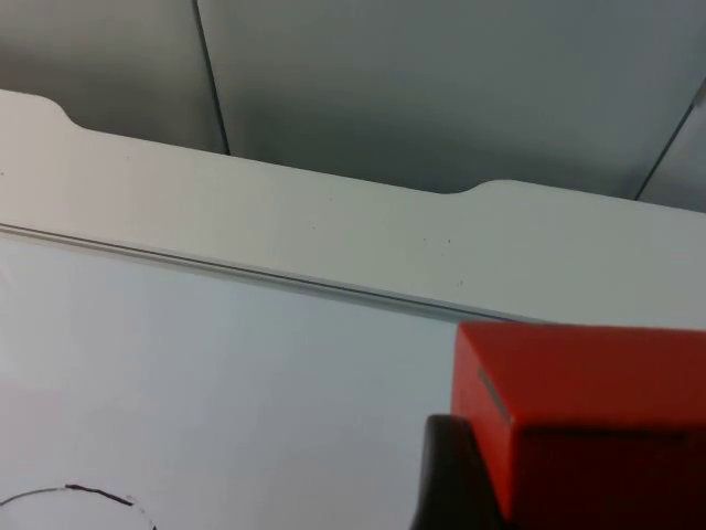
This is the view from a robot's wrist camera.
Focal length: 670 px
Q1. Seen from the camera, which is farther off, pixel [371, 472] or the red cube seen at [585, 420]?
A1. That's pixel [371, 472].

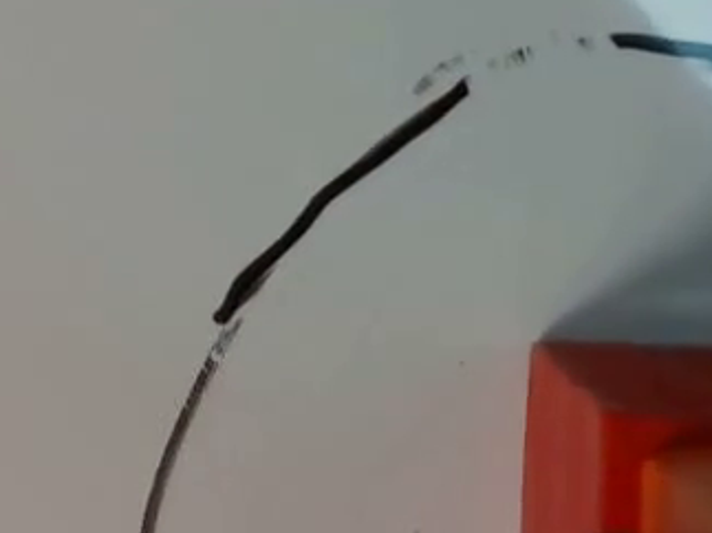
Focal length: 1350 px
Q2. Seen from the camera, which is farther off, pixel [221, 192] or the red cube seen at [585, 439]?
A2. That's pixel [221, 192].

